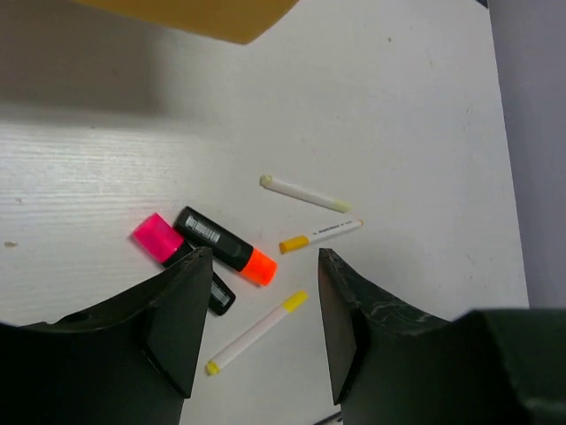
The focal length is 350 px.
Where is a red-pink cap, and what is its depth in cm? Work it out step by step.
Pixel: (154, 234)
Edge pixels: (142, 223), (173, 252)
Span in pixels = sqrt((173 - 142)^2 + (252 - 223)^2) = 42 px
True span: about 3.3 cm
Depth = focal length * true span / span in pixels = 350 * 3.3 / 42 = 27.5 cm
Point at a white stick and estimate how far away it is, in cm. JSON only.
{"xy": [284, 188], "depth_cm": 36.1}
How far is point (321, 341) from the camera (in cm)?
37.6
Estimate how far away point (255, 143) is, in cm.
35.3
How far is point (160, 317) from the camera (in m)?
0.083
